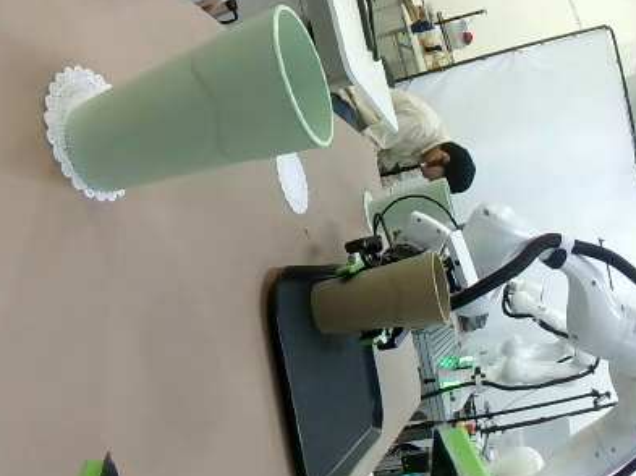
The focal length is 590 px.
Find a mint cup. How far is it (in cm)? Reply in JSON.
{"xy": [203, 110], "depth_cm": 31.8}
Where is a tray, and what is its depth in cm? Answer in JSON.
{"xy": [321, 397], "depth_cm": 67.2}
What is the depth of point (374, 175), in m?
1.266
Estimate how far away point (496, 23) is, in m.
4.558
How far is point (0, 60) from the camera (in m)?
0.317
